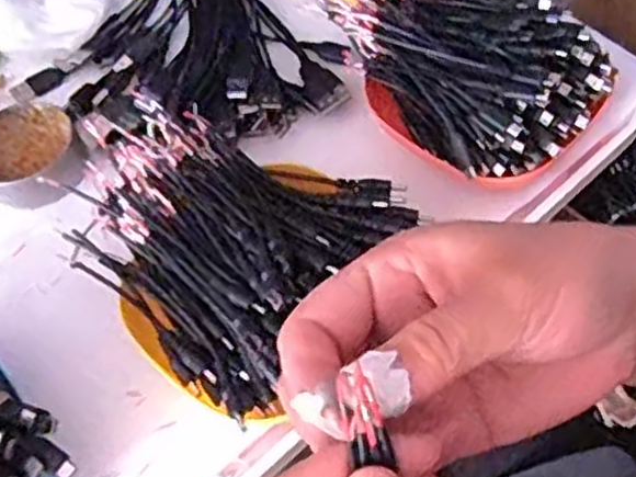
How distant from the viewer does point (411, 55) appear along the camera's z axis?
0.471m

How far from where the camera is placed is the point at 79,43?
1.895ft

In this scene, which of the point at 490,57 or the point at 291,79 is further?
the point at 291,79

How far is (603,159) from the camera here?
1.637 ft

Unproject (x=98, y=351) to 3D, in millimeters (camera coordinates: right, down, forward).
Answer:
(-118, 61, 472)

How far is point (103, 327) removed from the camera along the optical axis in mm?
479

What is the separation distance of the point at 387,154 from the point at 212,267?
12.7cm

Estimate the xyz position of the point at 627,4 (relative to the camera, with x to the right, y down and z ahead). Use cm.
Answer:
(32.0, -24.2, 79.0)

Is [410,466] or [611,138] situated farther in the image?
[611,138]

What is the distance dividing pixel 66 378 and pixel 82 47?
9.24 inches

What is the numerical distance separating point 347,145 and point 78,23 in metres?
0.219

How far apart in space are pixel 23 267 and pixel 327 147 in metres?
0.190

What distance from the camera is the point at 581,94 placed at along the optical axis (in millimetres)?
457

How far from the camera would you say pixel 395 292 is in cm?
25.8

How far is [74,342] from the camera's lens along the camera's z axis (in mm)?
476

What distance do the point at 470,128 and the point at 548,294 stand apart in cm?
22.9

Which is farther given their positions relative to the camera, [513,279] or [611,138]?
[611,138]

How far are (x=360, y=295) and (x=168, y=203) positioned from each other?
21.4 cm

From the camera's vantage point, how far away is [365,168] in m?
0.476

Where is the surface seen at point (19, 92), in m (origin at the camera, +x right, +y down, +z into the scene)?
(-0.198, -0.099, 0.580)

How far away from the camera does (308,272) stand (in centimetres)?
40.0

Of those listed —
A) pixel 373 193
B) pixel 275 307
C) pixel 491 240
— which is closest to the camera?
pixel 491 240

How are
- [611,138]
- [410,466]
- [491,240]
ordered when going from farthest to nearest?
[611,138], [491,240], [410,466]
